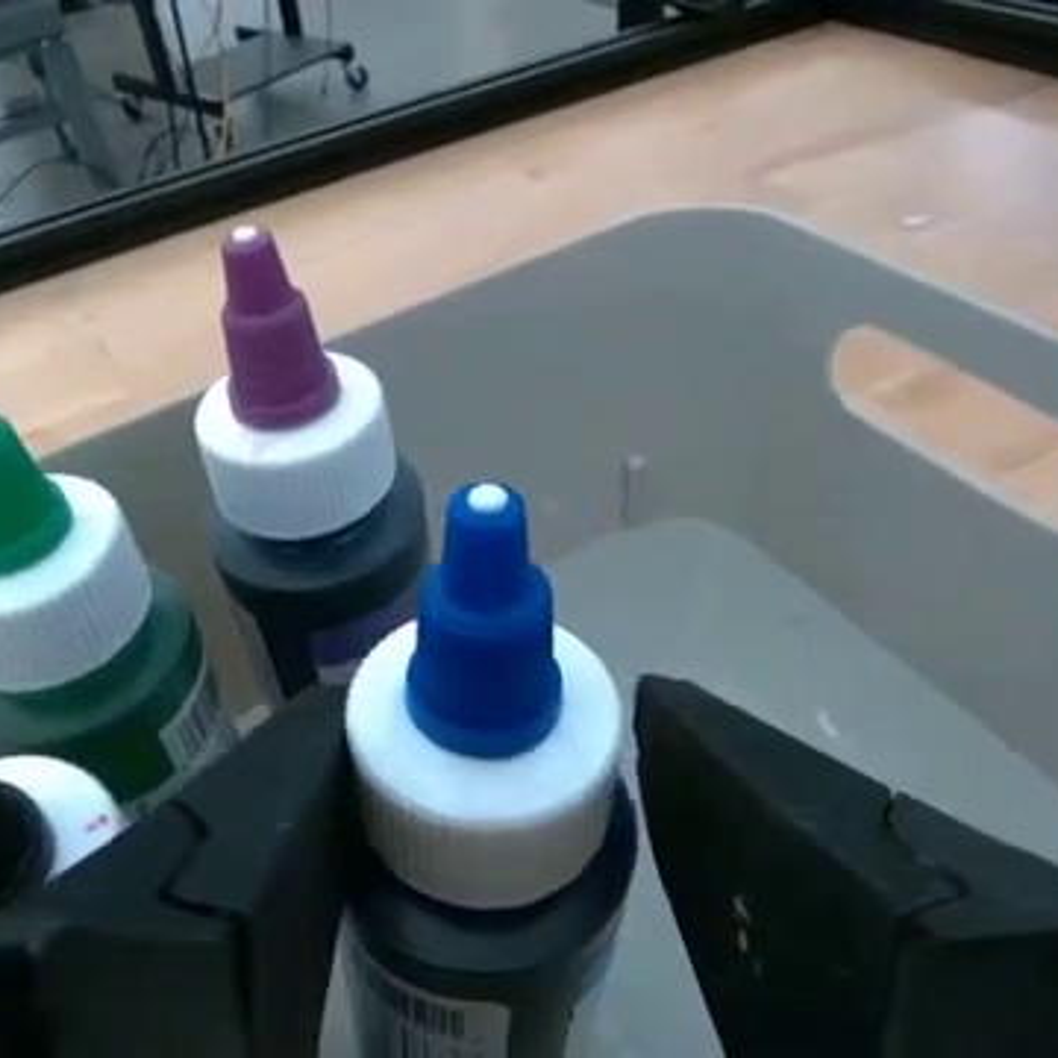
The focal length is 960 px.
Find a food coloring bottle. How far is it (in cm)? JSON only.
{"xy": [318, 527], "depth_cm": 13.5}
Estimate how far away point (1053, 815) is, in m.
0.173
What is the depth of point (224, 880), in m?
0.063
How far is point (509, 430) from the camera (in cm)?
21.5
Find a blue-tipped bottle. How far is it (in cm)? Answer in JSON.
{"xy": [489, 730], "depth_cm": 8.5}
